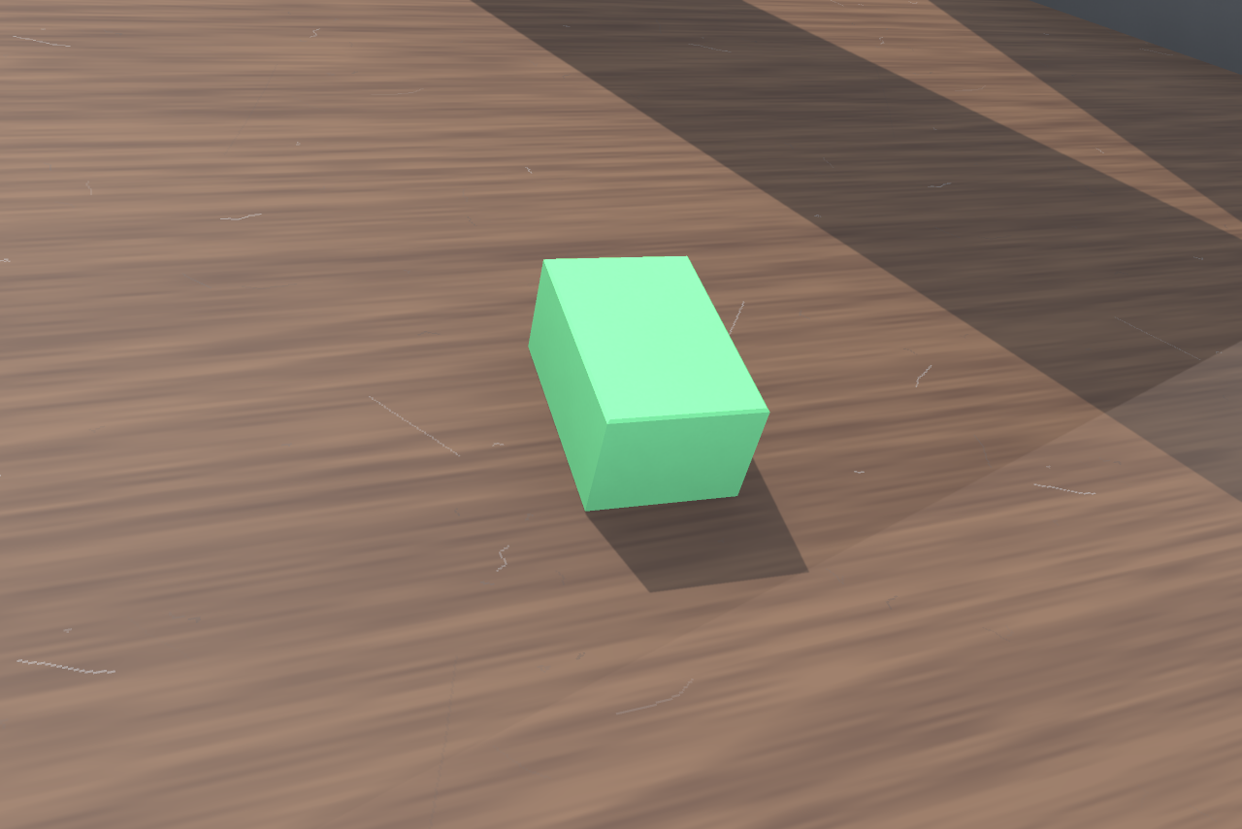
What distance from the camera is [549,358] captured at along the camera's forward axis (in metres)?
0.22

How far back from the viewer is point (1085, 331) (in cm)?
27.8

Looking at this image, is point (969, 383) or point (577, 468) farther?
point (969, 383)

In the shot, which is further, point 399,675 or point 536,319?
point 536,319

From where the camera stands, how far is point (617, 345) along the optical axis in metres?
0.20

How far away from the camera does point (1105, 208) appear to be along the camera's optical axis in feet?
1.07

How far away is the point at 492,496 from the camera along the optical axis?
0.667ft

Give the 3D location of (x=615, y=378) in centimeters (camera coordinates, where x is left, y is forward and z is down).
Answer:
(0.1, 19.7, -0.6)

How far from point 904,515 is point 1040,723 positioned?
46mm

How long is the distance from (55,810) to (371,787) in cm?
4.1

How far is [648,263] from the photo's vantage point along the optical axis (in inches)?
8.81

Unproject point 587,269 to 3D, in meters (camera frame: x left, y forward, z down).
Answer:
(0.006, 0.218, -0.028)

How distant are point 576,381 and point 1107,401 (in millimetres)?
132

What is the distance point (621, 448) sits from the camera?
0.20 meters

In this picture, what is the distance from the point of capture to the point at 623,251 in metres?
0.27

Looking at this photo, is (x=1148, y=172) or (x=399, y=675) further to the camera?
(x=1148, y=172)
